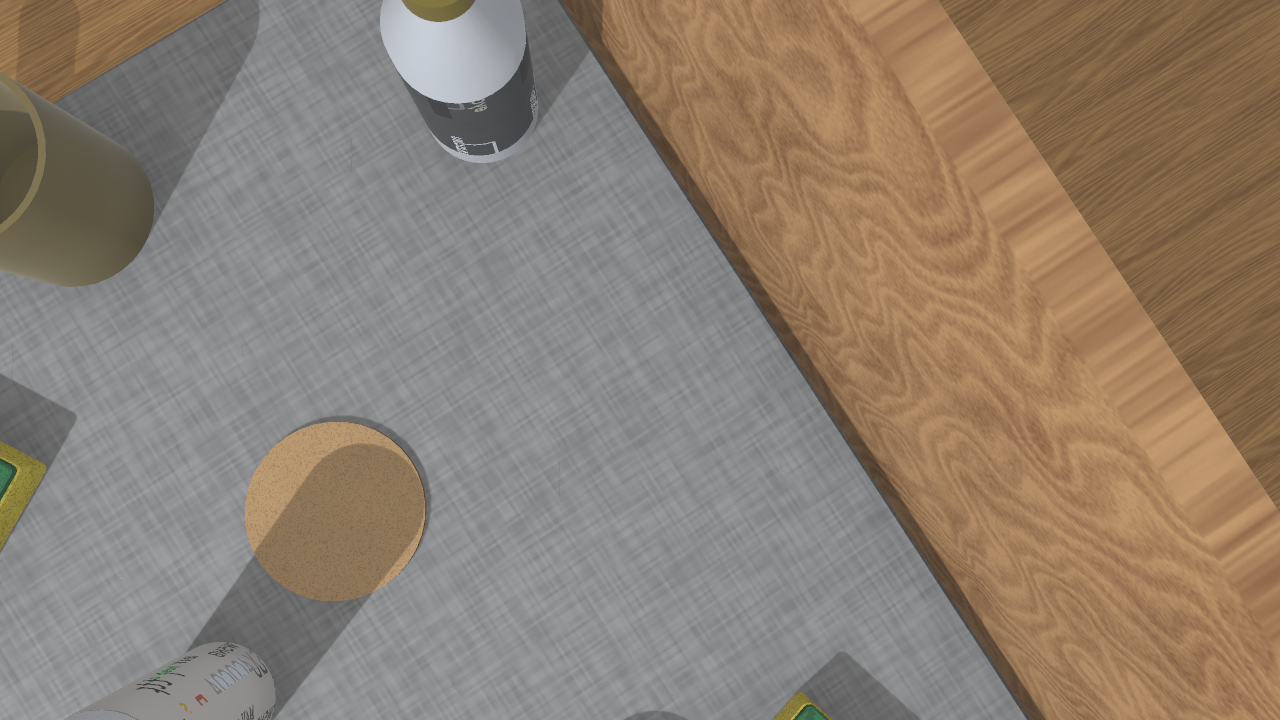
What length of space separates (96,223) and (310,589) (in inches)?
7.68

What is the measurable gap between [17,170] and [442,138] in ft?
0.695

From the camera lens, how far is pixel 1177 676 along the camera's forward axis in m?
0.337

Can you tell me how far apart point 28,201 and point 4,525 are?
173mm

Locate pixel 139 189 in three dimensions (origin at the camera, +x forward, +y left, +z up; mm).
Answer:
(511, 241, 82)

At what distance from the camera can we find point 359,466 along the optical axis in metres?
0.519

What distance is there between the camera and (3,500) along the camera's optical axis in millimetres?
490

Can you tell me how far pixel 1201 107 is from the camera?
50.10 inches

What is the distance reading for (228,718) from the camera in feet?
1.464

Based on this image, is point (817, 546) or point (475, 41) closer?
point (475, 41)

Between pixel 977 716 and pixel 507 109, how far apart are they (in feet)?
1.215

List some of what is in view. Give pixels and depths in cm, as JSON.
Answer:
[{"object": "coaster", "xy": [335, 511], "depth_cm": 51.7}]

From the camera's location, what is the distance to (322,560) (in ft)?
1.690

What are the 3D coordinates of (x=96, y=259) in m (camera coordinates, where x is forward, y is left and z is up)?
(0.496, 0.253, 0.047)

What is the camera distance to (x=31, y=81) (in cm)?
121.4

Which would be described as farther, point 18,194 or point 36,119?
point 18,194

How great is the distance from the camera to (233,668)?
18.85 inches

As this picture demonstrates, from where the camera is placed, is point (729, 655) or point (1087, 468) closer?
point (1087, 468)
